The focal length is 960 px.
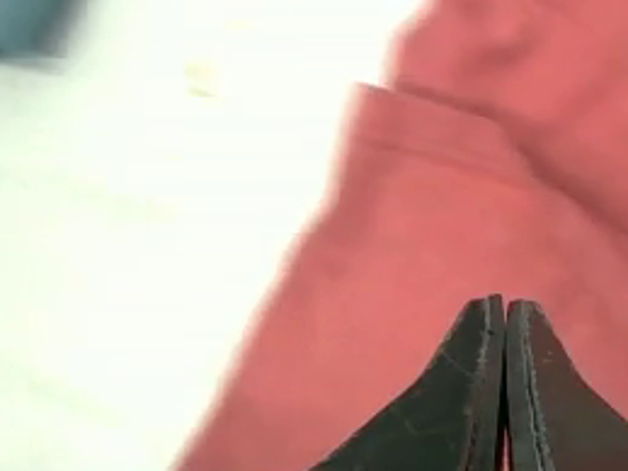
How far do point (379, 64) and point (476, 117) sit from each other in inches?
2.76

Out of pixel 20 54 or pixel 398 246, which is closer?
pixel 398 246

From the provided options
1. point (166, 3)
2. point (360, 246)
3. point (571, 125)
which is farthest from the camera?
point (166, 3)

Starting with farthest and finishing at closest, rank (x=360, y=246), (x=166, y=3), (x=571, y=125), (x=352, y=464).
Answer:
(x=166, y=3) > (x=360, y=246) > (x=571, y=125) > (x=352, y=464)

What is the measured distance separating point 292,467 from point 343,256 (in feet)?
0.300

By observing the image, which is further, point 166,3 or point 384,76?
point 166,3

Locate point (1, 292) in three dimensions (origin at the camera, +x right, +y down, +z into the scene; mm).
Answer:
(-160, 29, 543)

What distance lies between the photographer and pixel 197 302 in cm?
46.7

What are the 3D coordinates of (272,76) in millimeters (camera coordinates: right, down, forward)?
(-18, -78, 480)

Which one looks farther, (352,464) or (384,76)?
(384,76)

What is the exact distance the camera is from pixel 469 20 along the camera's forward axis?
1.338ft

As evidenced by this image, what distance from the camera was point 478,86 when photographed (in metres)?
0.397

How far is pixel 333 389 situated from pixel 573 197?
0.424 ft

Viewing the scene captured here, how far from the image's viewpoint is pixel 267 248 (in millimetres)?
452

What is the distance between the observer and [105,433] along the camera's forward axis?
0.478 meters

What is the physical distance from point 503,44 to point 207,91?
168 mm

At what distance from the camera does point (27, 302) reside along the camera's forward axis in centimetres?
53.0

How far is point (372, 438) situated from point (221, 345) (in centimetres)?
36.3

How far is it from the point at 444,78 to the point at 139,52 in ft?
0.645

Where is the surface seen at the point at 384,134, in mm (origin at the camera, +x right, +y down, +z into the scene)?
(32, -45, 426)

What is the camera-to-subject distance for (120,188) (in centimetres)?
51.6

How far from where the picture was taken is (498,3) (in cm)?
40.1

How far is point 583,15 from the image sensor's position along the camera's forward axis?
0.380m
